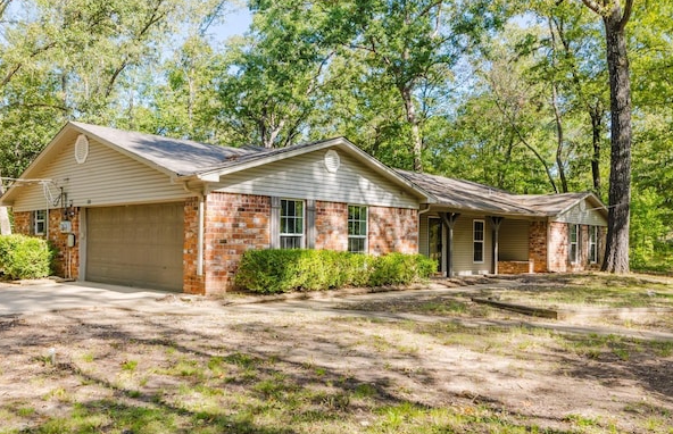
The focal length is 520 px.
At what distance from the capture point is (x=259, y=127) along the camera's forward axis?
32.4m

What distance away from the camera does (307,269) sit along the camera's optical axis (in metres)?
12.2

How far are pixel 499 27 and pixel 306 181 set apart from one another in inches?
649

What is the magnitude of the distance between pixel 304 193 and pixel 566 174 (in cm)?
2858

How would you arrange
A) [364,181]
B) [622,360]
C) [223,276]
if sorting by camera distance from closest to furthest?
[622,360] → [223,276] → [364,181]

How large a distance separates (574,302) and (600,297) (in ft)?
5.75

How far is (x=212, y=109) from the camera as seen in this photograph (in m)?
32.4

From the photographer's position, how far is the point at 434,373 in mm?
5245

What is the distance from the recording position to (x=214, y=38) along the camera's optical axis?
34694 millimetres

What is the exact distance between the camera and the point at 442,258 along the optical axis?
1912cm

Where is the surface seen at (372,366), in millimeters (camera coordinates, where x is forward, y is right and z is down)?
(5465, 376, 1568)

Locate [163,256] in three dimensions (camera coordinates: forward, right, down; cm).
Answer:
(1302, -432, 98)

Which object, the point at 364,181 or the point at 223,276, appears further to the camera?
the point at 364,181

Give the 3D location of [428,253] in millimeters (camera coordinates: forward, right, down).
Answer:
(18978, 3325, 1344)

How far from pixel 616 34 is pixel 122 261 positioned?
1724cm

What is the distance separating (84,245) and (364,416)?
13.9 metres

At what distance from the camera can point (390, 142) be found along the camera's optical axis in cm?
2879

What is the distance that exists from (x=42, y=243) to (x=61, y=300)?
5.89 meters

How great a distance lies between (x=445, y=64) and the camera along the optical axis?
91.4ft

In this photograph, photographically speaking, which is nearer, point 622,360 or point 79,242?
point 622,360

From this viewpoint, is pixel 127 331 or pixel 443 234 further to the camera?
pixel 443 234

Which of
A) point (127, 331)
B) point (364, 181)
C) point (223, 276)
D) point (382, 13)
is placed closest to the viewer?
point (127, 331)

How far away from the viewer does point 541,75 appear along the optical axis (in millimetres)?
23809
